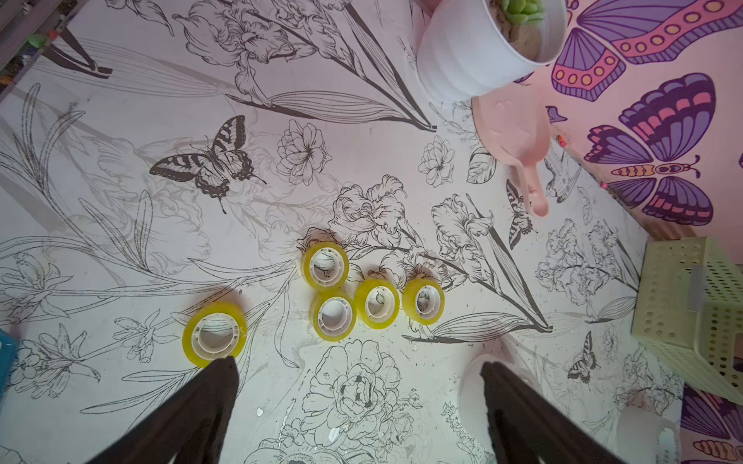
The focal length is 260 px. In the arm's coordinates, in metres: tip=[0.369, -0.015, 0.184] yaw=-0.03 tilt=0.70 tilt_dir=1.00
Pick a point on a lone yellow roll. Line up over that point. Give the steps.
Lone yellow roll: pixel (215, 333)
Spot straight below the gripper: (288, 302)
Error right in the picture ≈ -0.060 m
Error up in the picture ≈ -0.021 m
Picture right, in the arm's axes = (cos(yaw), sin(yaw)) = (cos(-0.03), sin(-0.03)) = (1.000, -0.030)
Picture up, in the arm's axes = (-sin(yaw), cos(yaw)) = (0.030, 1.000)
Move = error right × picture right + error up × picture up = -0.060 × (1.000, -0.030) + (-0.021) × (0.030, 1.000) = (-0.061, -0.019) m
Goal = tip + move = (0.369, -0.015) + (-0.061, -0.019) = (0.308, -0.034) m
Length of the move = √((-0.061)² + (-0.019)²) = 0.064 m
Lined up already (within 0.02 m)? 0.064 ≥ 0.02, so no
